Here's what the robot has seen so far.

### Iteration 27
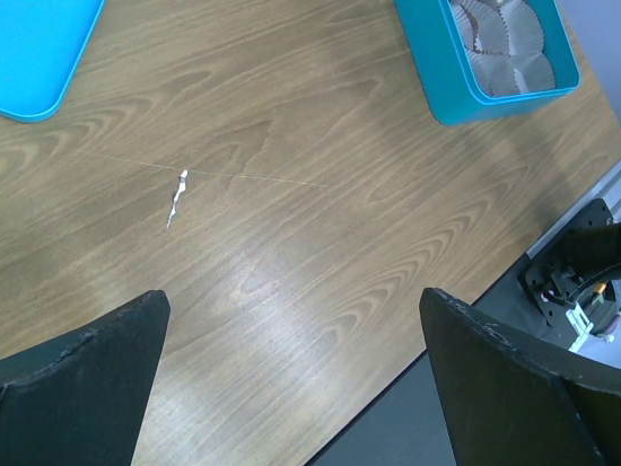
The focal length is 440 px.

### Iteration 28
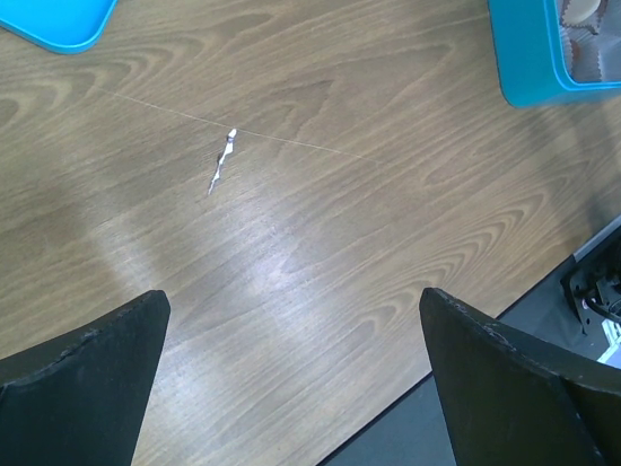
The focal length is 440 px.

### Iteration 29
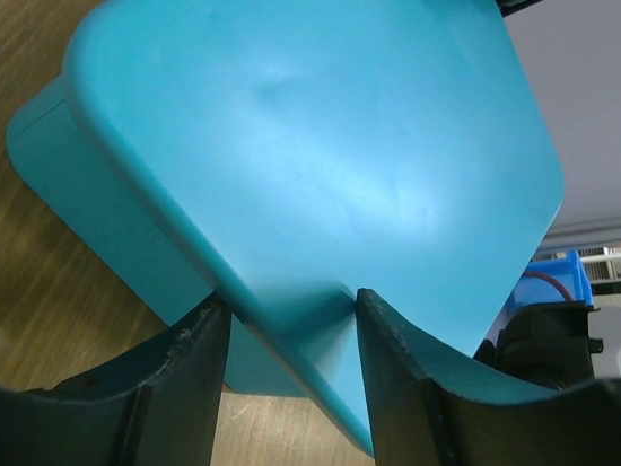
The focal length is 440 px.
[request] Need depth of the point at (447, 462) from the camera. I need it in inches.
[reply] 2.4 in.
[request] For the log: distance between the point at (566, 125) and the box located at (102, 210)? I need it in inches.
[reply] Close to 21.4 in.
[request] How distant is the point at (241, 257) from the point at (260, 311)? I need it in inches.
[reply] Close to 0.7 in.
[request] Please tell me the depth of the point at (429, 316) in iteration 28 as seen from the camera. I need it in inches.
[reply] About 5.5 in.
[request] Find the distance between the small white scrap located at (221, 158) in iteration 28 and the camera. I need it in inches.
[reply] Maybe 11.6 in.
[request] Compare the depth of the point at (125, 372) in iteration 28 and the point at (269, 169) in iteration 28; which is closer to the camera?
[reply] The point at (125, 372) in iteration 28, it seems.
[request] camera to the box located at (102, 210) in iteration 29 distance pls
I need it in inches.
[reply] Depth: 6.4 in.
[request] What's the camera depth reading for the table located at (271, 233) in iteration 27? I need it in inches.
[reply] Close to 14.4 in.
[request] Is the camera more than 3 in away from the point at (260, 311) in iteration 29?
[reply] Yes
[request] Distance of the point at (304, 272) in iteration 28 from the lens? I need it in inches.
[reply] Roughly 12.6 in from the viewpoint.
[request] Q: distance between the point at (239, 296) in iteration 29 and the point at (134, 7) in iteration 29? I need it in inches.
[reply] The distance is about 3.2 in.
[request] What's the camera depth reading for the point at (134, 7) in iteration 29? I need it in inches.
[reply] The camera is 4.4 in from the point at (134, 7) in iteration 29.
